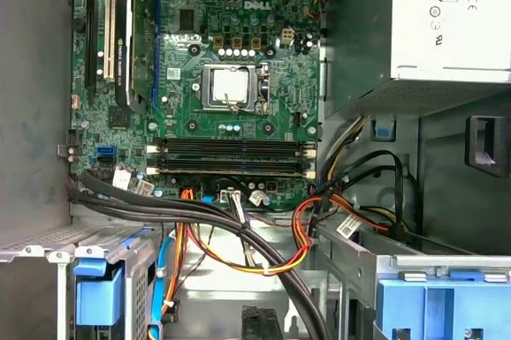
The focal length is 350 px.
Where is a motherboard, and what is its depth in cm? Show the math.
Position in the image: (196, 59)
Edge pixels: (72, 81), (319, 89)
Apparent size = sqrt((319 - 72)**2 + (89 - 81)**2) = 247 px
Physical size ~ 24.4 cm
Depth = focal length * physical size / apparent size = 350 * 24.4 / 247 = 34.6 cm
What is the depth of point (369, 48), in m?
0.24
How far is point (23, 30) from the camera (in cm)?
26.7
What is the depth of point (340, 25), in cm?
30.5
